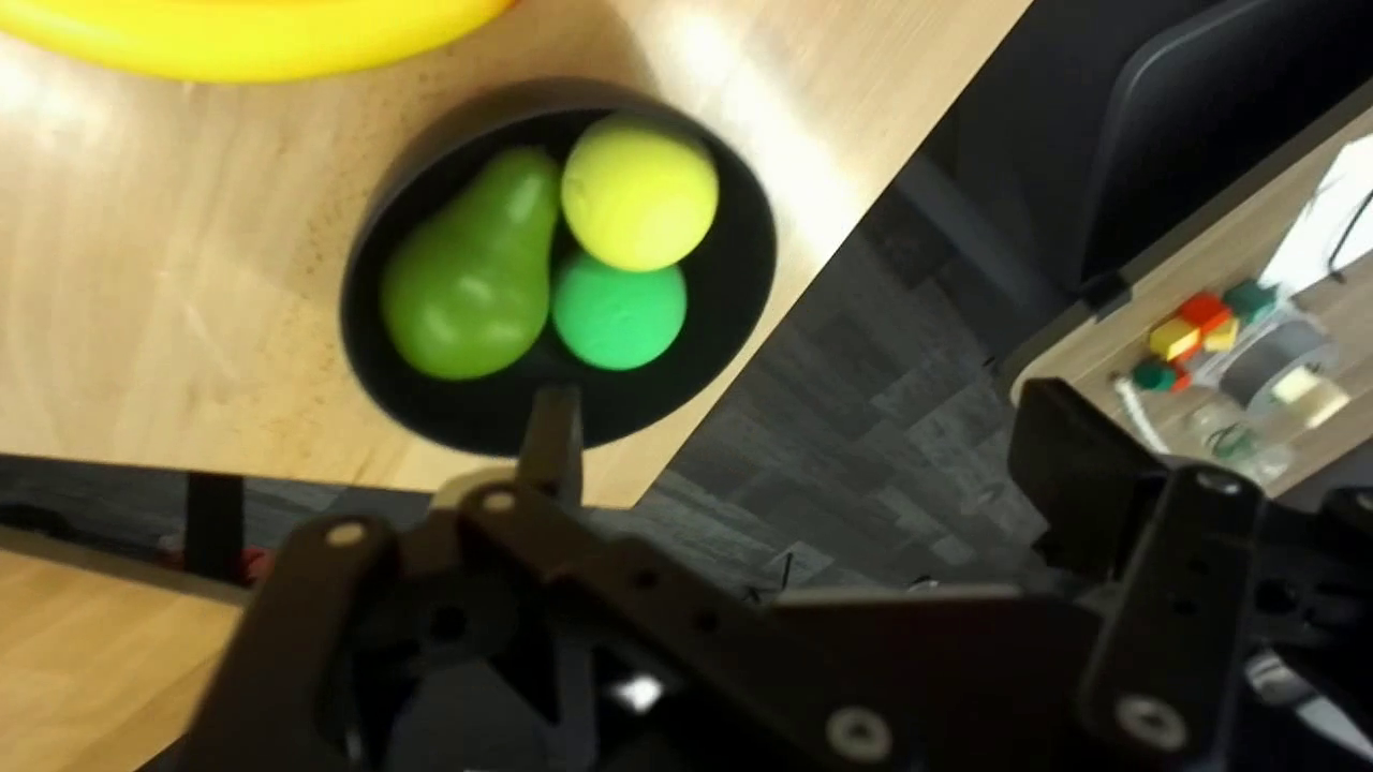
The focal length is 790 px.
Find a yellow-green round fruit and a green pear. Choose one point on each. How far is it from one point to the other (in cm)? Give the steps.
Yellow-green round fruit: at (640, 183), depth: about 28.2 cm
Green pear: at (464, 275), depth: about 29.8 cm
Gap across the image: about 7.4 cm
Depth gap = 29.8 - 28.2 = 1.6 cm
Total distance = sqrt(gap across the image^2 + depth gap^2) = sqrt(7.4^2 + 1.6^2) = 7.6 cm
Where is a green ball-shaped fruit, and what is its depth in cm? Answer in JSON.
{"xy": [617, 307], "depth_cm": 32.6}
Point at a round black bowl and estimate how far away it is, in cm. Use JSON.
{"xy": [469, 414], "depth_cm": 36.2}
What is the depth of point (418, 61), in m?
0.284
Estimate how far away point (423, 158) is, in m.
0.252
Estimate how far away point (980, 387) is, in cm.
231.6
